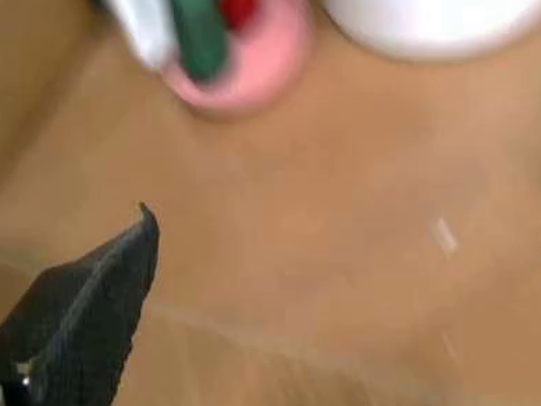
[INFO] line length the green spray bottle located at <189, 13> to the point at <391, 57> (cm): 26.3
[INFO] true distance the point at <262, 264> to the point at <494, 383> (cm): 23.6
[INFO] 3D distance between the point at <302, 305> and the point at <498, 244> (cm): 18.9
[INFO] the green spray bottle located at <189, 13> observed depth (cm): 59.5
[INFO] nearer to lens (the point at <24, 96> / the point at <262, 264>): point at <262, 264>
